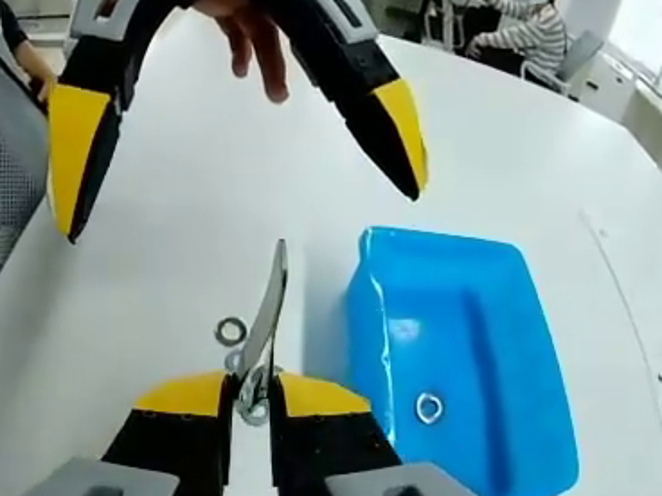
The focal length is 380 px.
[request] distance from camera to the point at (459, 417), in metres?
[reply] 0.21
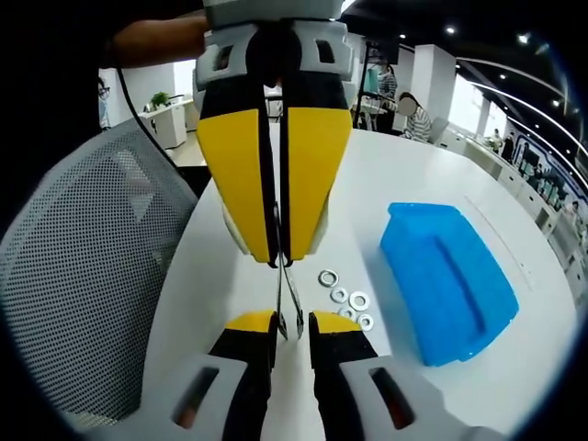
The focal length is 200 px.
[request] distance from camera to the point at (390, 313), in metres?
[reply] 0.15
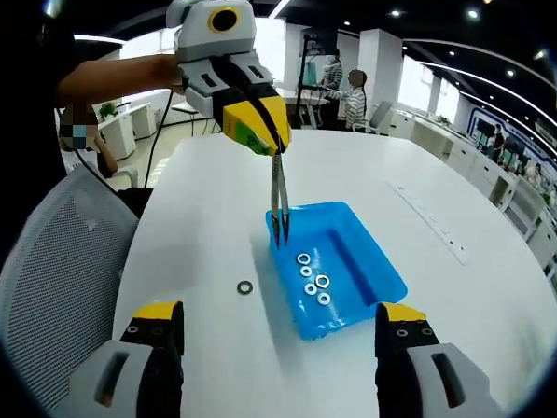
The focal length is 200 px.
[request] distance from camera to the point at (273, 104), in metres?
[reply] 0.14
